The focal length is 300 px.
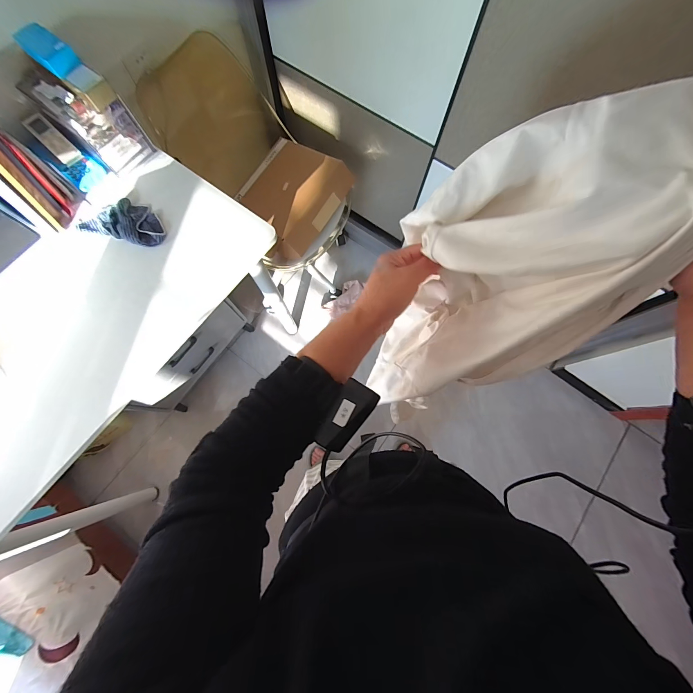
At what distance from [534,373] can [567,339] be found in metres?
1.442

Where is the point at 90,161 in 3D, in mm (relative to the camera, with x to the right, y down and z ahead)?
(-600, -435, 696)

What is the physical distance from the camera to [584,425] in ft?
4.701

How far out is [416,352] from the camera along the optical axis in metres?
0.372

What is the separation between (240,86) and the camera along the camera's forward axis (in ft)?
3.158

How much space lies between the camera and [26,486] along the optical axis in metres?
0.567

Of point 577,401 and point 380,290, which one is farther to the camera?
point 577,401

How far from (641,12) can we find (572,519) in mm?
1567

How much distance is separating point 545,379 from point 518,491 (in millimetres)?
547

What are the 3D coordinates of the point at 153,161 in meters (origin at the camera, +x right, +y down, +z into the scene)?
(-0.490, -0.470, 0.755)

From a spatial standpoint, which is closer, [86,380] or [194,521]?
[194,521]

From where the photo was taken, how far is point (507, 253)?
0.256 m

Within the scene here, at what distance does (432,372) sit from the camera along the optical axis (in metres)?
0.330

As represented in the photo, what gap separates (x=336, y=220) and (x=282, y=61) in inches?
21.34

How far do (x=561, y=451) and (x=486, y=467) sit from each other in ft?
1.143

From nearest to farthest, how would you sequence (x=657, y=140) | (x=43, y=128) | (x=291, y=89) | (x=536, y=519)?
(x=657, y=140) < (x=43, y=128) < (x=291, y=89) < (x=536, y=519)

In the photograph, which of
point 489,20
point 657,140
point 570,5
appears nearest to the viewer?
point 657,140

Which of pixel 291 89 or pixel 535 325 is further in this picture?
pixel 291 89

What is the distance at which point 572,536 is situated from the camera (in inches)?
50.00

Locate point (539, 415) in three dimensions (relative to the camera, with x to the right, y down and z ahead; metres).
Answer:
(0.836, 0.298, 1.340)

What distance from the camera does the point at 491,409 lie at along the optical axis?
1398 mm

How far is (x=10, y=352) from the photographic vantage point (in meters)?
0.630

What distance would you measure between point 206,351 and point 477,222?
1139mm
